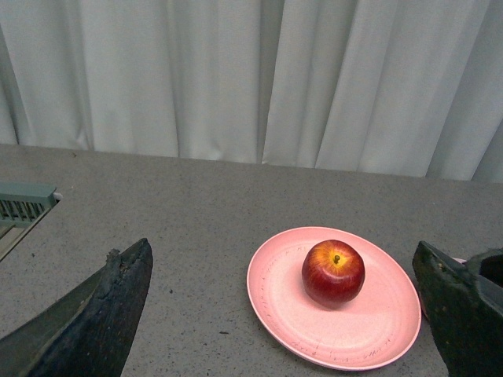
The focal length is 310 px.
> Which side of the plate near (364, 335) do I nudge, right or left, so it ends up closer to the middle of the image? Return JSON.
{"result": "right"}
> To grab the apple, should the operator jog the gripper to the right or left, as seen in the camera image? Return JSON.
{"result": "right"}
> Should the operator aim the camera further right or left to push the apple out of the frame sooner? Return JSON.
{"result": "left"}
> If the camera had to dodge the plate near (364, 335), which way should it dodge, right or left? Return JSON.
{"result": "left"}
